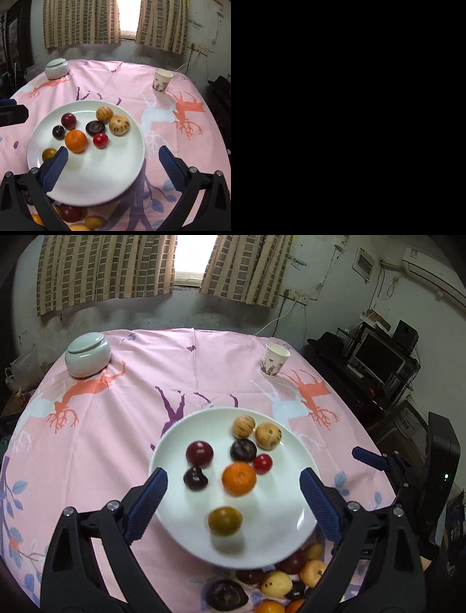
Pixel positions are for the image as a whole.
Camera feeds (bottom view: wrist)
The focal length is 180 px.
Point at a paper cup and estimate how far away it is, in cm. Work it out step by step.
Location: (274, 364)
Edge pixels: (263, 355), (283, 365)
Size in the image = sqrt((283 - 263)**2 + (365 - 355)**2) = 22 px
Actual size ~ 5.9 cm
Distance from the camera = focal length * actual size / size in the image = 180 * 5.9 / 22 = 48.3 cm
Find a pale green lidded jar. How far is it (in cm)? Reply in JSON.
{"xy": [88, 354], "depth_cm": 29.6}
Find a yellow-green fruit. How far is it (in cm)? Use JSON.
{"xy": [225, 520], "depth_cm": 17.8}
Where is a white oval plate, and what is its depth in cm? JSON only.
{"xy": [174, 455], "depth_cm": 24.7}
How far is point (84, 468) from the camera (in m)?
0.198
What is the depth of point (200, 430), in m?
0.286
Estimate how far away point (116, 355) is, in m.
0.394
